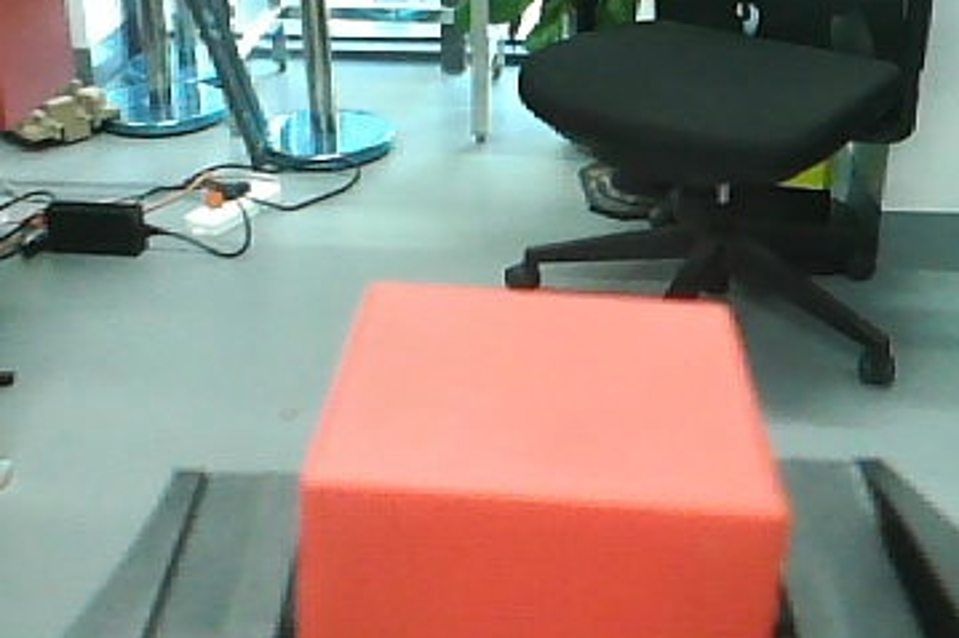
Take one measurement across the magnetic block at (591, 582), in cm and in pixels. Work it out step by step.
True span ≈ 3.1 cm
Endpoints: (300, 566), (778, 593)
Span in pixels = √((778 − 300)² + (593 − 566)²) = 479 px
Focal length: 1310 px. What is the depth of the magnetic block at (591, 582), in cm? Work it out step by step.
Depth = focal length × true span ÷ span in pixels = 1310 × 3.1 ÷ 479 = 8.5 cm
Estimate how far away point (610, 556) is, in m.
0.087
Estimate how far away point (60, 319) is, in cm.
225.2
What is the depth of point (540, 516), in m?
0.087
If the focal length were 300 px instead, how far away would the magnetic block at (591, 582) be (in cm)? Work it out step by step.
Depth = focal length × true span ÷ span in pixels = 300 × 3.1 ÷ 479 = 1.9 cm
